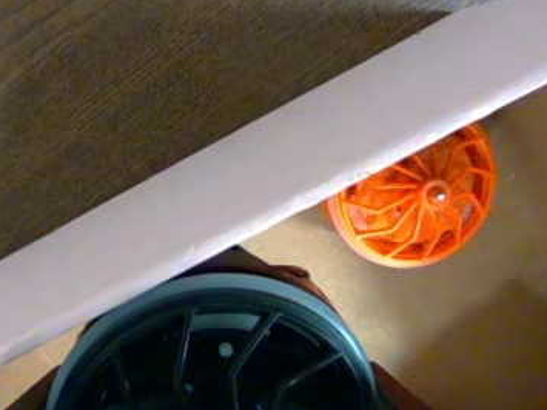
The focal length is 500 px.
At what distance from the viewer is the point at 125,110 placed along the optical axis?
163 millimetres

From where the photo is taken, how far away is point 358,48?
170 millimetres

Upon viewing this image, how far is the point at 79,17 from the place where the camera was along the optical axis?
0.154 metres

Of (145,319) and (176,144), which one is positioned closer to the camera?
(145,319)

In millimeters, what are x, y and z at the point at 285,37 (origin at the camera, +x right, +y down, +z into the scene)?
(4, -55, 165)

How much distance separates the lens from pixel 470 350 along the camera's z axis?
0.663 feet

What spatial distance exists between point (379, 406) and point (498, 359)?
0.483ft

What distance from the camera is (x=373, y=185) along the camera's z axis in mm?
158

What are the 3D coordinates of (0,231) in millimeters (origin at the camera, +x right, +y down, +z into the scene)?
(-95, 9, 166)

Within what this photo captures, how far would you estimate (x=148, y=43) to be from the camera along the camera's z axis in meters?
0.159

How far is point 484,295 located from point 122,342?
158 millimetres

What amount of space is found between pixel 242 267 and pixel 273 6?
107 mm

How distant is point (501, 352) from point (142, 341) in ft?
0.555

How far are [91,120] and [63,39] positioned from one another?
27mm

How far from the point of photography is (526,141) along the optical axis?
0.180 meters

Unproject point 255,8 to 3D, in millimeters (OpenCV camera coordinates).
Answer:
(-6, -63, 162)

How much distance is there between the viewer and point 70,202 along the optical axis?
0.167m

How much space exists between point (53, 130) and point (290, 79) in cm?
8.1

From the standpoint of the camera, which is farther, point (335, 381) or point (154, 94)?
point (154, 94)

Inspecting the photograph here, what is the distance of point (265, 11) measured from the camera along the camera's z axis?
0.534 feet

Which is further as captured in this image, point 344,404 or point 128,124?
point 128,124
